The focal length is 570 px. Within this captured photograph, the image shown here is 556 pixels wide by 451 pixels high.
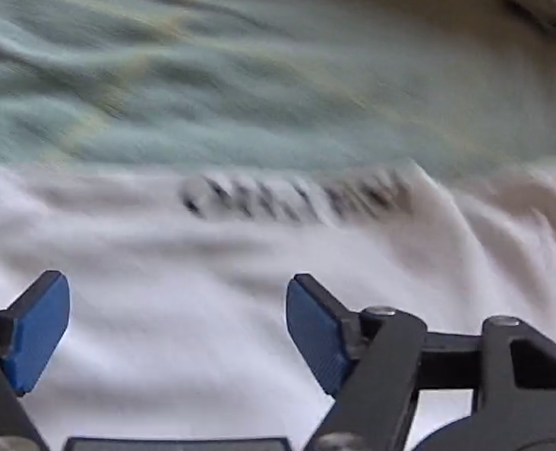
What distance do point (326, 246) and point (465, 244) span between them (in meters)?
0.060

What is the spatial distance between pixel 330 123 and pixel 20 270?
0.487 feet

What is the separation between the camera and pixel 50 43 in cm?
24.1

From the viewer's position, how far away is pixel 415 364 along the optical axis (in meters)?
0.094

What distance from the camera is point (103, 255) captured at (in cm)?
18.2

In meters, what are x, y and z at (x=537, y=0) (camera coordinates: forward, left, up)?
(0.382, -0.208, 0.163)

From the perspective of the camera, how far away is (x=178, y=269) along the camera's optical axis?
0.616 ft

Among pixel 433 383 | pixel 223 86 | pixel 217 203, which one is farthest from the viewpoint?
pixel 223 86

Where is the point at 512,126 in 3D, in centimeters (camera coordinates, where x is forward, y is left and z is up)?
(28.5, -12.8, 4.9)

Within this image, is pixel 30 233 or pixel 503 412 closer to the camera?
pixel 503 412

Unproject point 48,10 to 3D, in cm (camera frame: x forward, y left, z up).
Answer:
(25.6, 11.5, 10.9)

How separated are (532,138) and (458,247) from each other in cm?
10.4

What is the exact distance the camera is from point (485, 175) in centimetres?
25.6

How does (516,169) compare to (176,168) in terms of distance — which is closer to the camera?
(176,168)

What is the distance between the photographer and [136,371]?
0.161 metres

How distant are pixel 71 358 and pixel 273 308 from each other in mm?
67

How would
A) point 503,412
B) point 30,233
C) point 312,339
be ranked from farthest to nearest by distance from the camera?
point 30,233 → point 312,339 → point 503,412

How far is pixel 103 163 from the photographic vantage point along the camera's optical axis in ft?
0.679

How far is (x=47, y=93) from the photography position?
0.222 meters

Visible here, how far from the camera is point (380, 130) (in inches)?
10.15

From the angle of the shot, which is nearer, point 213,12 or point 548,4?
point 213,12

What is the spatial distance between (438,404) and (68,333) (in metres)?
0.115
